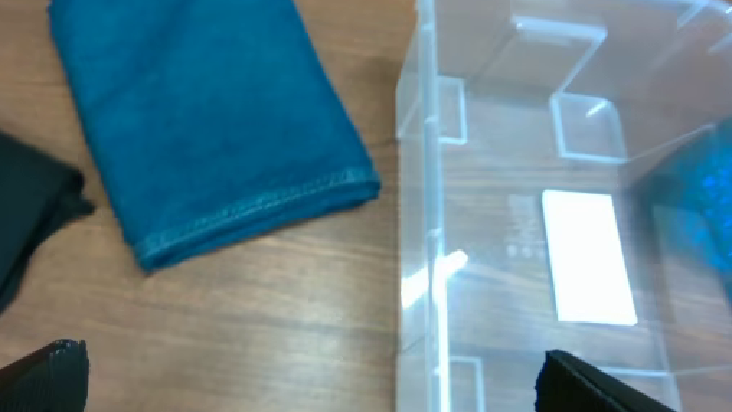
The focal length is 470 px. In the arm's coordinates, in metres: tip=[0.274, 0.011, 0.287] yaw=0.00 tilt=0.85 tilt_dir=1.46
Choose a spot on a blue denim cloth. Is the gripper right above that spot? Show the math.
Blue denim cloth: pixel (229, 151)
Spot straight below the gripper: (259, 385)
Gap right in the picture ≈ -0.034 m
Gap up in the picture ≈ 0.175 m
Picture right, in the arm's axes = (cos(yaw), sin(yaw)) = (cos(0.00), sin(0.00)) = (1.000, 0.000)
Picture up, in the arm's axes = (-sin(yaw), cos(yaw)) = (0.000, 1.000)
Move = gap right × picture right + gap up × picture up = -0.034 × (1.000, 0.000) + 0.175 × (0.000, 1.000) = (-0.034, 0.175) m
Target = tip + move = (0.274, 0.011) + (-0.034, 0.175) = (0.240, 0.186) m
Length of the move = √((-0.034)² + 0.175²) = 0.178 m
Lined up (within 0.02 m)? 0.178 ≥ 0.02, so no
